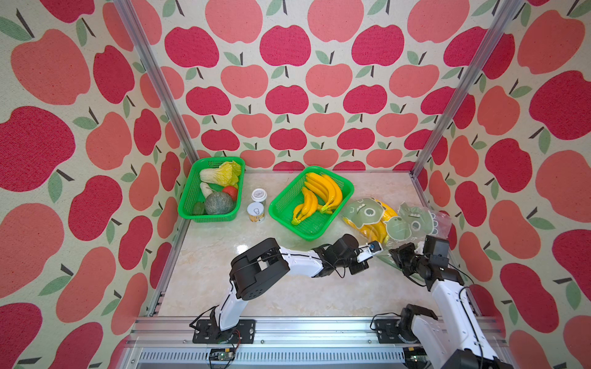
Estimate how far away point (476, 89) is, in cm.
85.8
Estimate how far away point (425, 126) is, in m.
1.06
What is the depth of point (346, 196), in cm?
101.3
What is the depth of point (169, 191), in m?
0.97
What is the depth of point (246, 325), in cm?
75.9
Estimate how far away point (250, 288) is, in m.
0.49
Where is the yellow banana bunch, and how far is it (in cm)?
(326, 188), 104.3 cm
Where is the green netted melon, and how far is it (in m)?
(216, 202), 0.961 m
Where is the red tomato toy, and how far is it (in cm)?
(231, 190), 105.7 cm
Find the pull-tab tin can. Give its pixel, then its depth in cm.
(255, 210), 100.8 cm
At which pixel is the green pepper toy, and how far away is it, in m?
(199, 207), 1.015 m
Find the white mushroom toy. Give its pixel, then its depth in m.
(206, 190), 1.101 m
